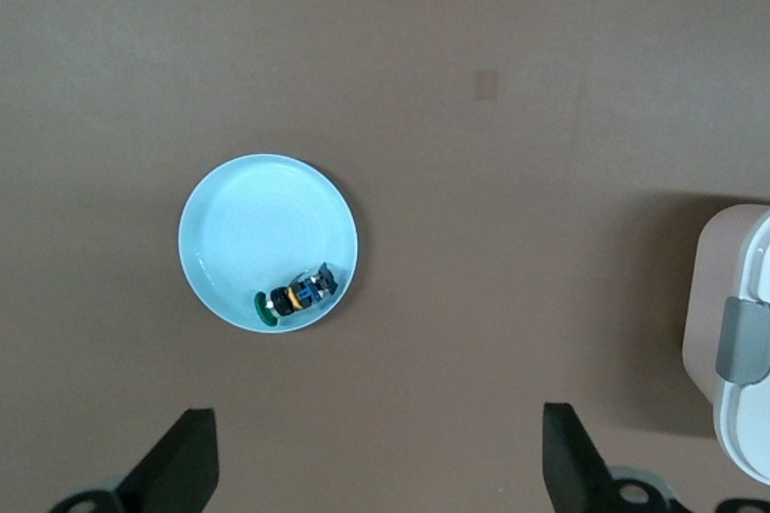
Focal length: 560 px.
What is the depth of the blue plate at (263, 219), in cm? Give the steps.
Real size ~ 18.3 cm
Edges: (268, 155), (268, 332)
Size in the image = 332 - 155 = 177 px
Distance = focal length * real size / size in the image = 560 * 18.3 / 177 = 57.9 cm
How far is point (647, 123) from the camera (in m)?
0.549
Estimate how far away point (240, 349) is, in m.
0.597
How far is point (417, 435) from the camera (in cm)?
59.9
